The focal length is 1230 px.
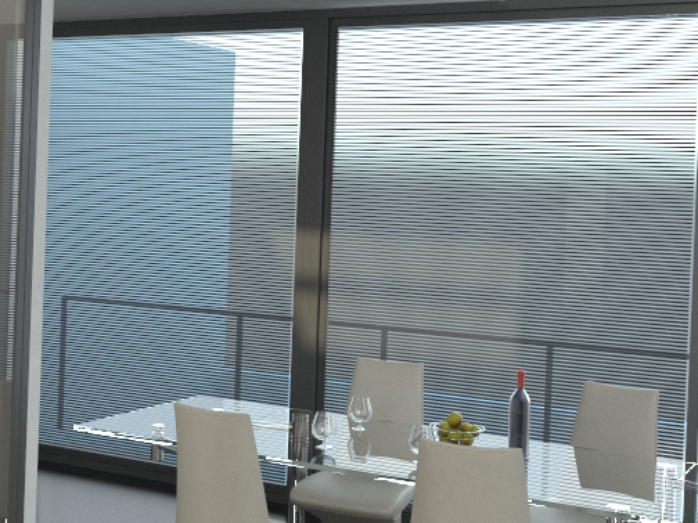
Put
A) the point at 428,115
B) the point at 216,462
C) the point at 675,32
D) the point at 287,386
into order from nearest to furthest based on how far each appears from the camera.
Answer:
the point at 216,462, the point at 675,32, the point at 428,115, the point at 287,386

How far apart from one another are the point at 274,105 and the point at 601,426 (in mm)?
2636

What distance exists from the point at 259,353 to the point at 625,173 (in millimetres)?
2219

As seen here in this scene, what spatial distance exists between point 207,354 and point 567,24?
2686mm

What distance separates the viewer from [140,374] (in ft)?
23.6

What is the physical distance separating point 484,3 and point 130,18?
7.13 feet

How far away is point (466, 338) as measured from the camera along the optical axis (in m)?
6.29

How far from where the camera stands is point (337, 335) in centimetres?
661

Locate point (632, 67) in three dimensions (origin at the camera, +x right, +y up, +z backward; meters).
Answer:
(1.34, 0.93, -5.92)

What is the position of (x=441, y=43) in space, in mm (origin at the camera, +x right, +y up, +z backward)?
(469, 1116, -6291)

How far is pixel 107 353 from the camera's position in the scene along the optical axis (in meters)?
7.26

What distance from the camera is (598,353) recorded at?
6.02m

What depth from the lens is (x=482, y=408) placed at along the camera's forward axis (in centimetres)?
628

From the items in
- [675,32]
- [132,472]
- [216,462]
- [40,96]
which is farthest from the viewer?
[132,472]

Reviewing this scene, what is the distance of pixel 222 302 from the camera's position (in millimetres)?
6928

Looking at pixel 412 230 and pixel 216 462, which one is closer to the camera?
pixel 216 462

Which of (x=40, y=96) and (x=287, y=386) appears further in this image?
(x=287, y=386)

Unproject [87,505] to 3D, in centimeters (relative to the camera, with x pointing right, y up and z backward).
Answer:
(-139, -130, -650)

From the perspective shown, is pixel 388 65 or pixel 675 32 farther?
pixel 388 65

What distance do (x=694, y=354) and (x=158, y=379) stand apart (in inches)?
118

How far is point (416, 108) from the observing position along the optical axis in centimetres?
636

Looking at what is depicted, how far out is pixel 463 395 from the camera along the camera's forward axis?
249 inches

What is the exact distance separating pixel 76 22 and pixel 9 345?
14.6 ft
